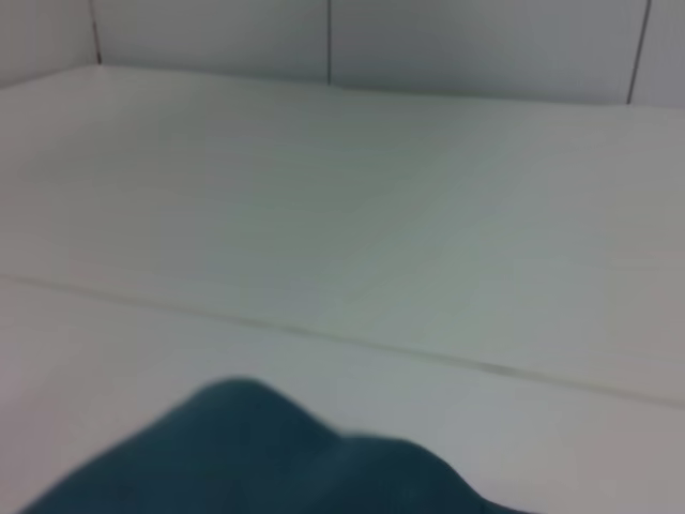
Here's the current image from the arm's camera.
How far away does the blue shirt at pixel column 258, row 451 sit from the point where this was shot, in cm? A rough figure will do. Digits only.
27
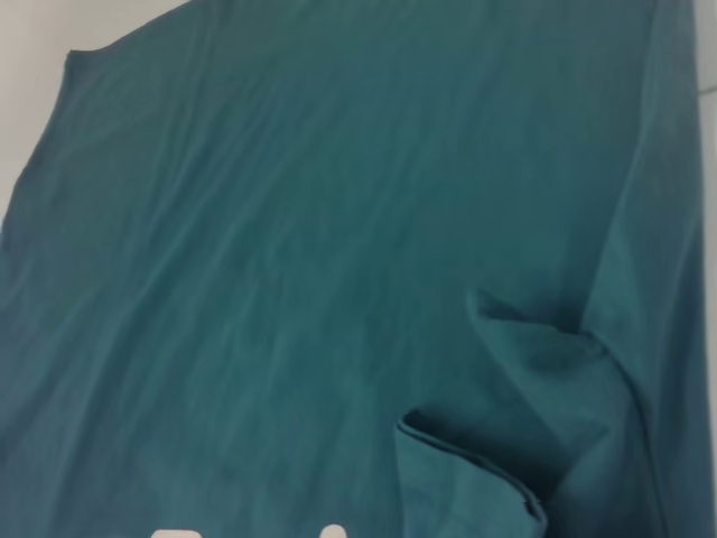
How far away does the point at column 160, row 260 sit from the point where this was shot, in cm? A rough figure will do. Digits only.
42
